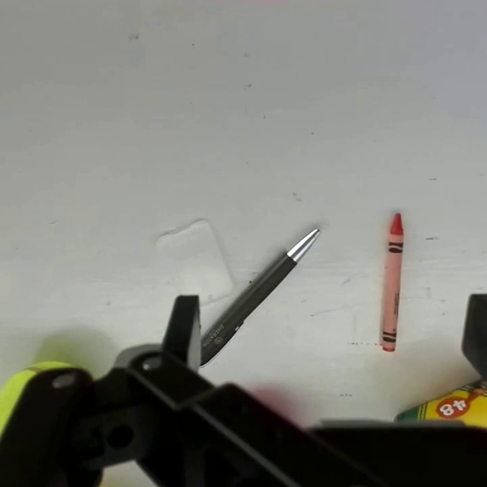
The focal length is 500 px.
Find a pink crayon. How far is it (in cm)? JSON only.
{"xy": [396, 232], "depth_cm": 31.5}
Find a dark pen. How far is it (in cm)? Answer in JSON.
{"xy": [218, 335], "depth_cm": 32.2}
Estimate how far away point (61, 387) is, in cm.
10.5
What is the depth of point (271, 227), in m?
0.32
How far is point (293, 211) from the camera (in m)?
0.31
